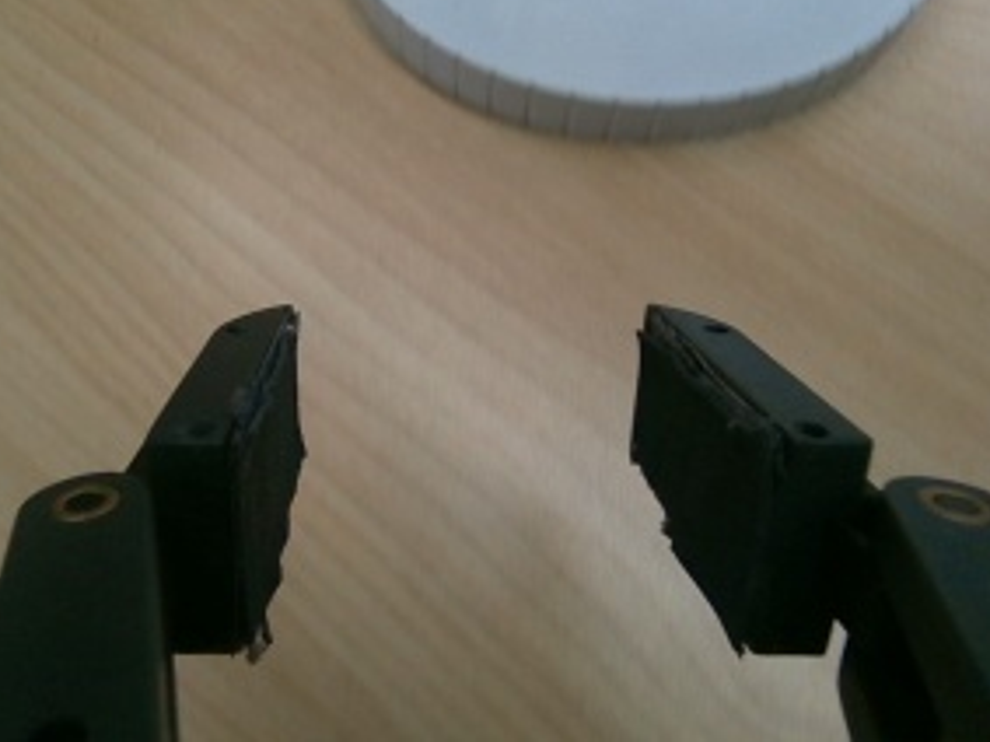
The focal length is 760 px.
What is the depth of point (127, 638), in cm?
5.3
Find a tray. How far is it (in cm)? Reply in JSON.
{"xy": [715, 22], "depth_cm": 18.8}
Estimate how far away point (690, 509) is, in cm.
8.6
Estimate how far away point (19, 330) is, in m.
0.185
